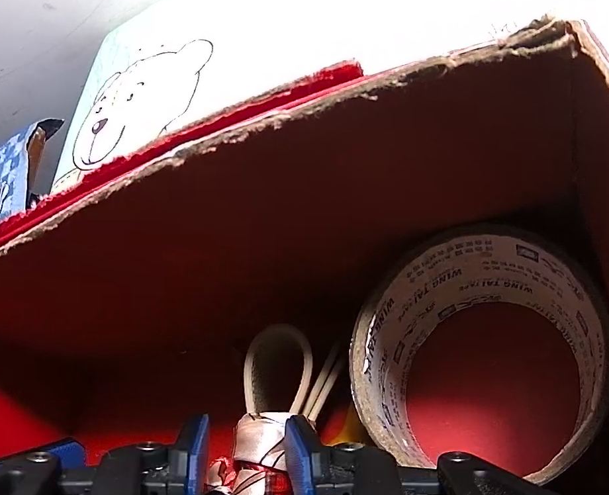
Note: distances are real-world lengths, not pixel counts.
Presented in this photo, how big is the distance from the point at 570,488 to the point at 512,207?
10.6 cm

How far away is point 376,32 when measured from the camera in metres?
0.307

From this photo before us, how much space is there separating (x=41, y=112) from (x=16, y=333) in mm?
527

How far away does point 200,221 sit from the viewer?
0.147m

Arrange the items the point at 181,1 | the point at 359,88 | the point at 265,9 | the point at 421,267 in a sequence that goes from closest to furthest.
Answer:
the point at 359,88 → the point at 421,267 → the point at 265,9 → the point at 181,1

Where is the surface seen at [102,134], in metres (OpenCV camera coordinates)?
(-0.178, -0.106, 0.409)

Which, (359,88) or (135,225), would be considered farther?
(135,225)

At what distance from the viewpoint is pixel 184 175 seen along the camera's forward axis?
0.416ft

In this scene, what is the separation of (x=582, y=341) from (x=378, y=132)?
4.25 inches

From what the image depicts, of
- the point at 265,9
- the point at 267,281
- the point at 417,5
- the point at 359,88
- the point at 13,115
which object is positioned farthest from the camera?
the point at 13,115

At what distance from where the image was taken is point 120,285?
0.182m

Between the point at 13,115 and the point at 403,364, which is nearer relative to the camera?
the point at 403,364

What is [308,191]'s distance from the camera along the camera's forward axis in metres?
0.138

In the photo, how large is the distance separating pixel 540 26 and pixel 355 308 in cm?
14.8

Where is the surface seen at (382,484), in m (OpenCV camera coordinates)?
(0.015, 0.041, 0.079)

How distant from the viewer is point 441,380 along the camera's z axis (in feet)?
0.639

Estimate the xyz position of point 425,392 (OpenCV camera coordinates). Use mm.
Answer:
(51, 59, 195)

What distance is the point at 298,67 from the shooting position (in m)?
0.324

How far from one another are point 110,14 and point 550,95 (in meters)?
0.544

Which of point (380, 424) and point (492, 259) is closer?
point (380, 424)

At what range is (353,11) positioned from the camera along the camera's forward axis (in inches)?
12.91

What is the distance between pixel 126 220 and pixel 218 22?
32.4 centimetres

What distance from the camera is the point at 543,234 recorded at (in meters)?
0.155
